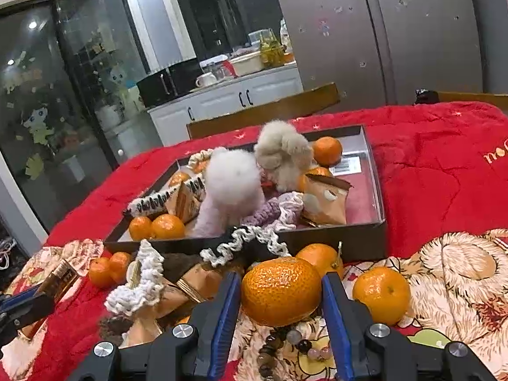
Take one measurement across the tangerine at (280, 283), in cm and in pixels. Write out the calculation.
Actual span: about 3.0 cm
Edges: (277, 258), (285, 324)
Span in pixels = sqrt((285 - 277)^2 + (324 - 258)^2) = 66 px
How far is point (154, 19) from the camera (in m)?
1.778
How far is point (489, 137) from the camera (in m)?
0.305
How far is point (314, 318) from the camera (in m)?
0.182
